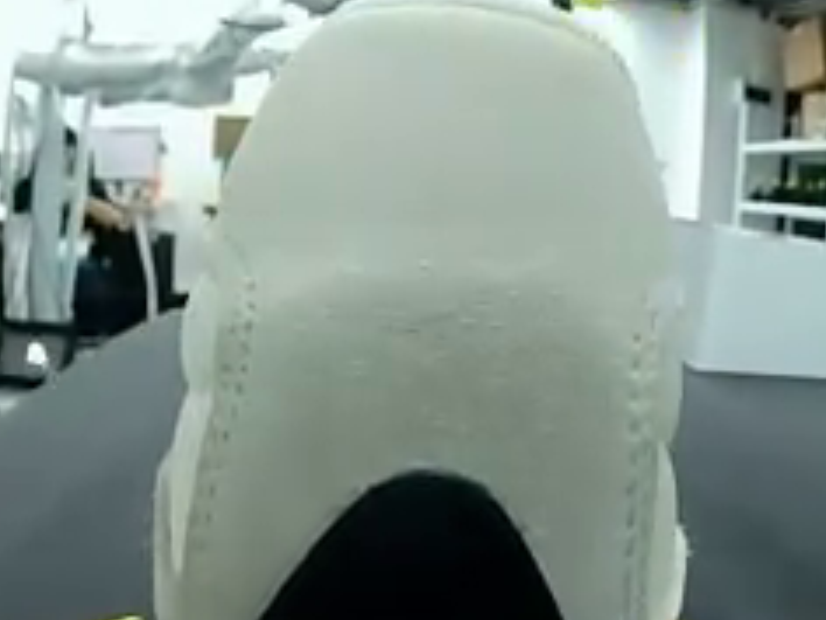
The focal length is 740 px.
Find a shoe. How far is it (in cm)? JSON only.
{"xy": [411, 310], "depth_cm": 7.3}
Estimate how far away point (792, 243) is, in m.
0.457
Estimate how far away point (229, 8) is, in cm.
144.0
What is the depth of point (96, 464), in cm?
25.7
